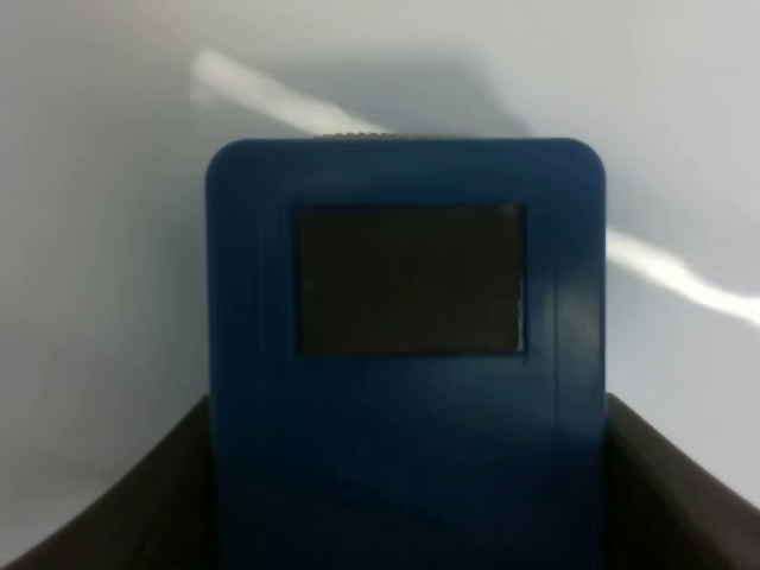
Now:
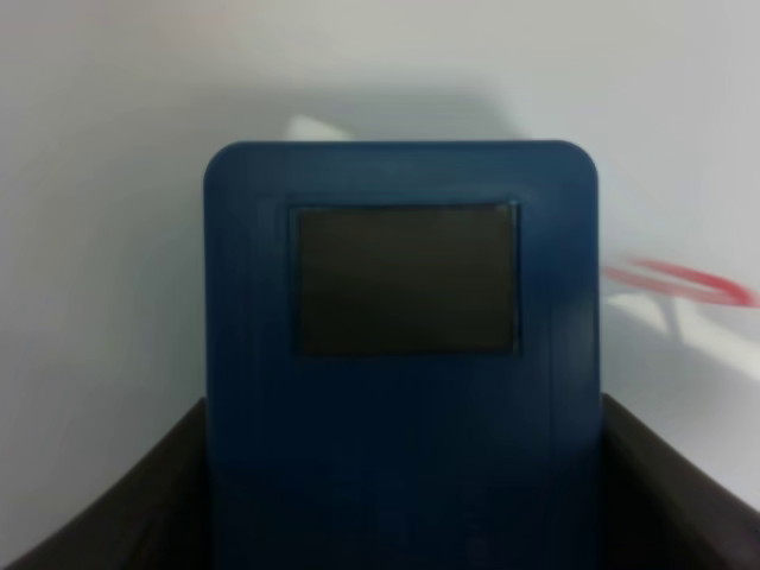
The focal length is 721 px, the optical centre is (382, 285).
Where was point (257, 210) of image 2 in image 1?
moved
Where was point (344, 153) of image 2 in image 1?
moved
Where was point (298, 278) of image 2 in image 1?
moved
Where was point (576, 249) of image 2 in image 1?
moved
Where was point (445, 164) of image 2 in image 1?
moved
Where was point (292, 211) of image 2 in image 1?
moved
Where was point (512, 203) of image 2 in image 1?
moved
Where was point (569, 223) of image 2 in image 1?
moved
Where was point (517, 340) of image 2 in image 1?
moved
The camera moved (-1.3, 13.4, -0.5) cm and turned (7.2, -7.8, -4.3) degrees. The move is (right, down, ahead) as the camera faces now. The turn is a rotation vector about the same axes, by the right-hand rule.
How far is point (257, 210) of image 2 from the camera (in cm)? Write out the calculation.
Match in image 1: it moved, so can't triangulate
Depth ≈ 9.7 cm
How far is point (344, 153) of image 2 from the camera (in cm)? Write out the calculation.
Match in image 1: it moved, so can't triangulate
Depth ≈ 10.0 cm
